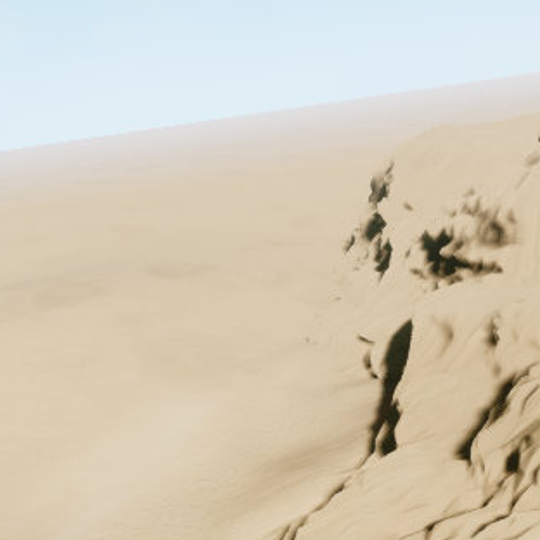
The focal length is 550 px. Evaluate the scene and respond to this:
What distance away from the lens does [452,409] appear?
25.1m

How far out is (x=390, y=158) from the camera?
228 feet

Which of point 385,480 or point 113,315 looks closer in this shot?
point 385,480

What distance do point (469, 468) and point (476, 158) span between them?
4398cm

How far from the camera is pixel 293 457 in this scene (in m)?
32.4

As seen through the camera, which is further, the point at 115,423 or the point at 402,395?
the point at 115,423

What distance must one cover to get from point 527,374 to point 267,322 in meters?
30.3

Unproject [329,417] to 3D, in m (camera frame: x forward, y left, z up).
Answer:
(36.58, -3.72, -9.85)

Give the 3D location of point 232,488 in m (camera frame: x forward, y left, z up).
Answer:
(30.63, 2.22, -12.49)

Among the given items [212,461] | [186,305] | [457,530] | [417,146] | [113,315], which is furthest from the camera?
[417,146]

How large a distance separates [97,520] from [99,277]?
3649 cm

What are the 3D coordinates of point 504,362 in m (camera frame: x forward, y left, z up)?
(26.20, -10.33, -4.29)

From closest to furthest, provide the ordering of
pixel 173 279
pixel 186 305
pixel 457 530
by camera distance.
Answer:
1. pixel 457 530
2. pixel 186 305
3. pixel 173 279

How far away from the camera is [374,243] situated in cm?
6444

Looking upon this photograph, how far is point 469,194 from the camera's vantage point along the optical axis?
4347 cm

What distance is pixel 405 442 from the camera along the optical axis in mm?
25183

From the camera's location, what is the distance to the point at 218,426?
36.8 meters

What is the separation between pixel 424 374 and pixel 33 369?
27.0 meters

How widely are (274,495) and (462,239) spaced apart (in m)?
21.9

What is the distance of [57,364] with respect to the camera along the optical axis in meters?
39.8

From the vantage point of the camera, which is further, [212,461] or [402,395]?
[212,461]

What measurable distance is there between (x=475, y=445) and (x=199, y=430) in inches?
781

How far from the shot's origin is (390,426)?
29390 mm
